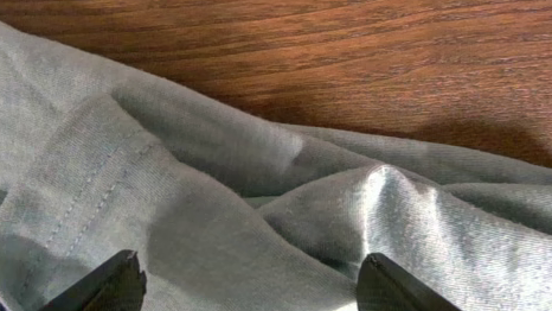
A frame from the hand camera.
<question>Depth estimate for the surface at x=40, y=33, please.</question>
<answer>About 12.0 centimeters from the camera.</answer>
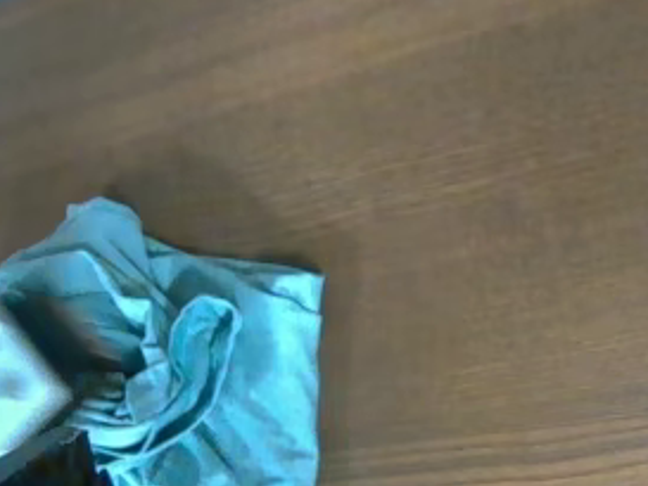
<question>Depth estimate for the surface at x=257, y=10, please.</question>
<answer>About 53.8 centimeters from the camera.</answer>
